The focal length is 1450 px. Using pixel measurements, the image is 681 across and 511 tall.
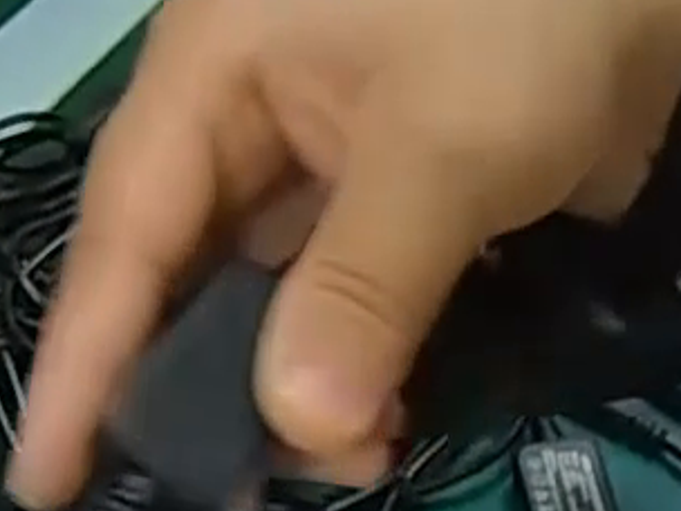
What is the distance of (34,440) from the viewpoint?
0.206 metres

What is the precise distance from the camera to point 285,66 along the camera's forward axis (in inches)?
8.57

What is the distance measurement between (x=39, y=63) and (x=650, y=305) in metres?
0.472

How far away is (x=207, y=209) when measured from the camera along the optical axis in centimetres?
21.8

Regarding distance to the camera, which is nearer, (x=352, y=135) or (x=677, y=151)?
(x=352, y=135)

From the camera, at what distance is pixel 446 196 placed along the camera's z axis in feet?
0.685

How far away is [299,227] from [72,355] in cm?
5.3

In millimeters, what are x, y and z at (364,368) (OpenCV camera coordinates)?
(3, 16, 211)

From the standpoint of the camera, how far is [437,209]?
0.686 feet

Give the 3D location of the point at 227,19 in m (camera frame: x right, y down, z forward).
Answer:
(-0.017, -0.036, 0.219)

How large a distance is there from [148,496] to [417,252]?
0.052m

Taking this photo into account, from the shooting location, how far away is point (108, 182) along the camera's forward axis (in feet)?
0.701

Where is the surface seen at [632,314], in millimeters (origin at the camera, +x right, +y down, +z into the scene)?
(56, 11, 284)

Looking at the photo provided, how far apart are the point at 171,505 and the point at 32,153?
1.009 feet

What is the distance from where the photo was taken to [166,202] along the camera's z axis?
0.701ft

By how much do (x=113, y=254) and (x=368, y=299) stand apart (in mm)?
38

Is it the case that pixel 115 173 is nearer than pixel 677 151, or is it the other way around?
pixel 115 173

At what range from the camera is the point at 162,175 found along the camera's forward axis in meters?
0.214

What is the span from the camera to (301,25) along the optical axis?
220mm

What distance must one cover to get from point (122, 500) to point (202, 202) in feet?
0.157

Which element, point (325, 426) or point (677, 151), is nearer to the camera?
point (325, 426)
